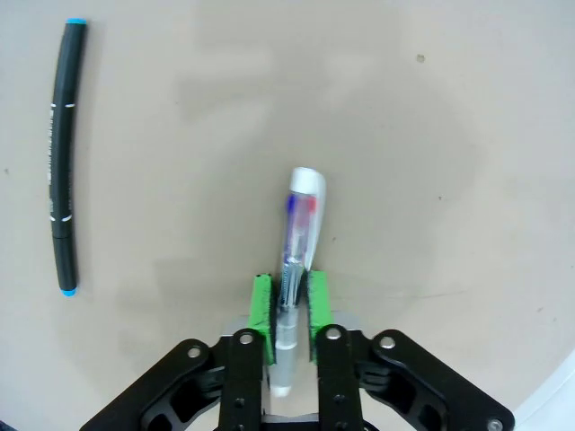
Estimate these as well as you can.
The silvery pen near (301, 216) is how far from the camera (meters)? 0.130 m
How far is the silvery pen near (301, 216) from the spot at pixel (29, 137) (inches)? 5.2 in
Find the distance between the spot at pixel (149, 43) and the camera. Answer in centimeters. 10.2 cm
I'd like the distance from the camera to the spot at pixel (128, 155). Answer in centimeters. 12.1 cm
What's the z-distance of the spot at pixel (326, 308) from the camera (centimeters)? 12.1 cm
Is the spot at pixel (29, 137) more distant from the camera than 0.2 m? no
